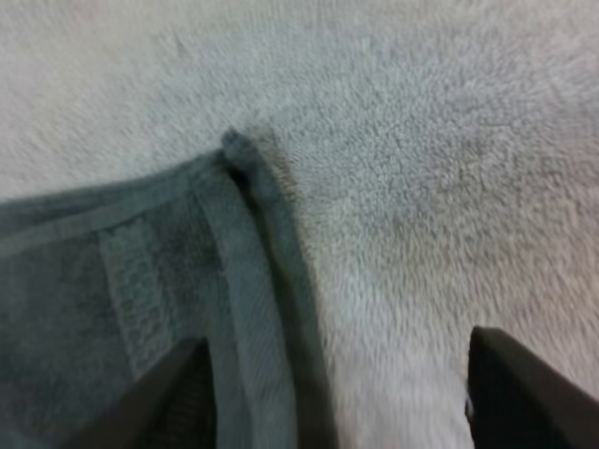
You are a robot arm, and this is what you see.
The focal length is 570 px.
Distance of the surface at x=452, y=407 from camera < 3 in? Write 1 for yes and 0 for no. 0
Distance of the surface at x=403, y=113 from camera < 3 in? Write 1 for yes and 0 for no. 0
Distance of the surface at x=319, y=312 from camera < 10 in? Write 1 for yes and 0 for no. 1
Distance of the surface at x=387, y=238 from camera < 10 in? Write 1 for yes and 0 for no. 1
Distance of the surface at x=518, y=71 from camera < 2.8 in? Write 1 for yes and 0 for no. 0
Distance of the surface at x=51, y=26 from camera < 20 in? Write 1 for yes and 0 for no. 1
